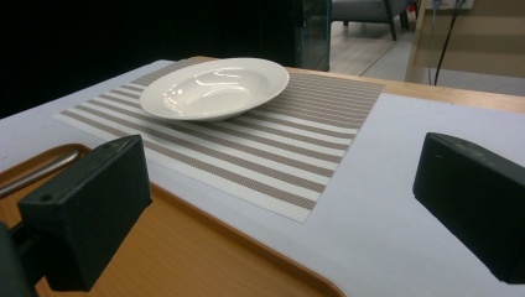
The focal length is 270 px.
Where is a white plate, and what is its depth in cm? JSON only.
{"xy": [216, 89], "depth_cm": 43.9}
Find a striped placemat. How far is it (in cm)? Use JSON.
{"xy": [266, 154], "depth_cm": 29.5}
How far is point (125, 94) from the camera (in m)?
0.481
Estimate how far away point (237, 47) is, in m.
1.403
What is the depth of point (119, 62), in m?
0.944
